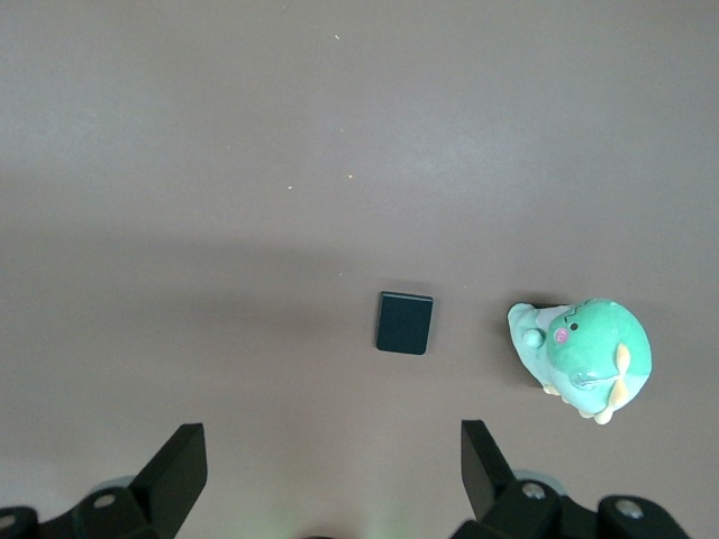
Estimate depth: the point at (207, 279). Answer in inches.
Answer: Around 24 inches.
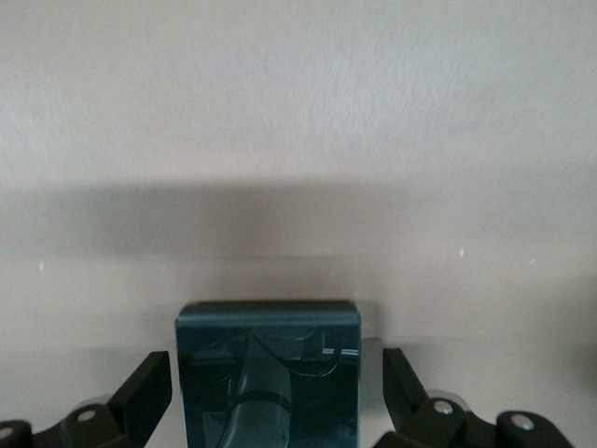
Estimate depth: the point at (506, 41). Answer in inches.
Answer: Around 5 inches.
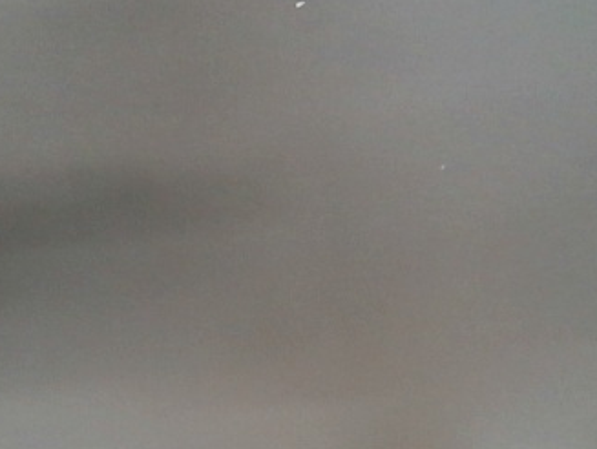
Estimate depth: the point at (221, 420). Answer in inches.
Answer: Around 22 inches.
